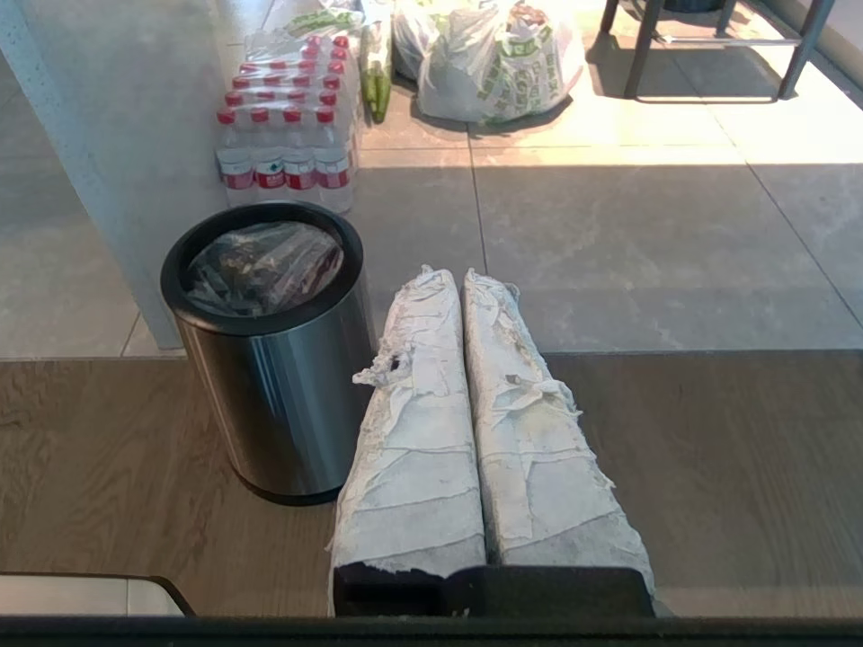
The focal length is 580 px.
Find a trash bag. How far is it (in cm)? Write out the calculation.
Pixel: (502, 66)
Endpoints: (422, 61), (582, 61)
Size in pixels = 582 - 422 = 160 px
True size ≈ 37.9 cm
Depth = focal length · true size / size in pixels = 580 · 37.9 / 160 = 137.4 cm
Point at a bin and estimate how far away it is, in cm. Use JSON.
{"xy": [279, 360], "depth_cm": 56.7}
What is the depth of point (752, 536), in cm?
73.1
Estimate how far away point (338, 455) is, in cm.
71.6
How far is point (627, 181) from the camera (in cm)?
125.3
